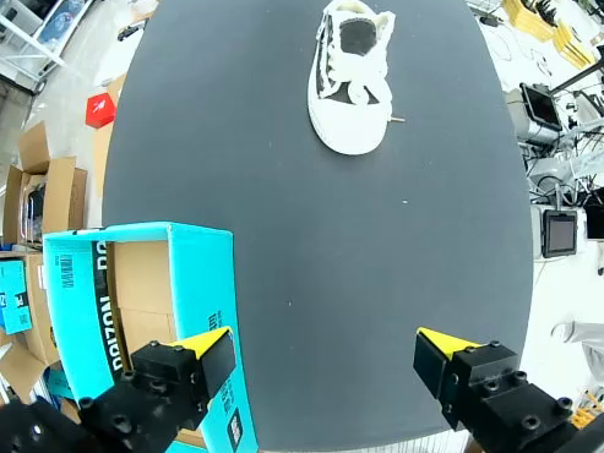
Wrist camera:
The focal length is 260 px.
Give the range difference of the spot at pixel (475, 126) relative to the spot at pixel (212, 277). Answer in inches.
2.2
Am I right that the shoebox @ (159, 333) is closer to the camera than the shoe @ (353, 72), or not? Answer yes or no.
no
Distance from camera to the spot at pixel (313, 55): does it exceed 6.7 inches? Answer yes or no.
yes
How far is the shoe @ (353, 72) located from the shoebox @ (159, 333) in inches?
16.6
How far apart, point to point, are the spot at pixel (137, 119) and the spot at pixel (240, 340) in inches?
15.1
